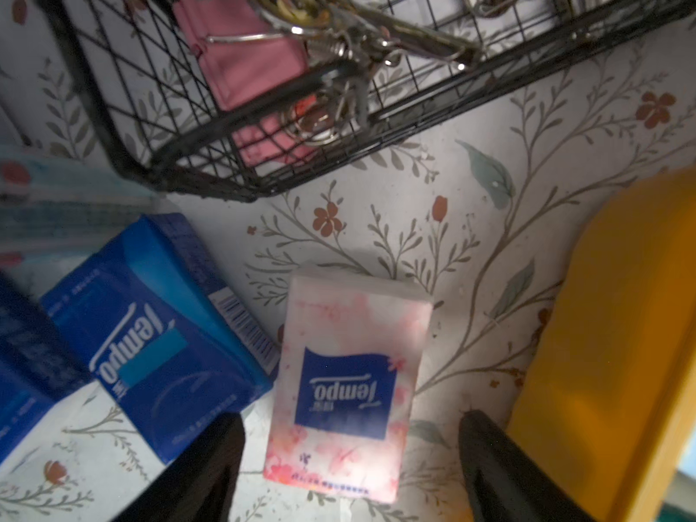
farther object (the surface at 30,466 | the surface at 139,403):
surface at 30,466
dist the surface at 30,466 to the surface at 456,245 (mm):
222
depth at the surface at 220,69 (mm):
89
the surface at 96,388 depth value (mm):
134
real distance the surface at 139,403 to the surface at 225,235 (mm):
66
